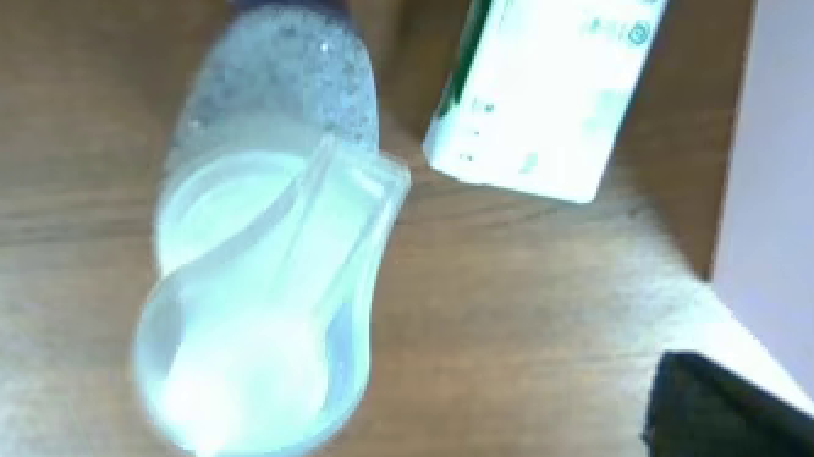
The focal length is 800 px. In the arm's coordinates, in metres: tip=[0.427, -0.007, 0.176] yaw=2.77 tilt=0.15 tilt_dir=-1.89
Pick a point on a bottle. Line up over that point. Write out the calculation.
Bottle: pixel (235, 314)
Going straight down, the gripper lands at: (302, 288)
Gap right in the image ≈ -0.010 m
Gap up in the image ≈ -0.004 m
Image right, in the arm's axes = (cos(yaw), sin(yaw)) = (cos(2.77), sin(2.77)) = (-0.932, 0.363)
Image up, in the arm's axes = (-sin(yaw), cos(yaw)) = (-0.363, -0.932)
Move = gap right × image right + gap up × image up = -0.010 × (-0.932, 0.363) + (-0.004) × (-0.363, -0.932) = (0.011, 0.000) m
New position = tip + move = (0.427, -0.007) + (0.011, 0.000) = (0.438, -0.007) m
Length of the move = √(0.011² + 0.000²) = 0.011 m
Already lined up (within 0.02 m)? 0.011 < 0.02, so yes
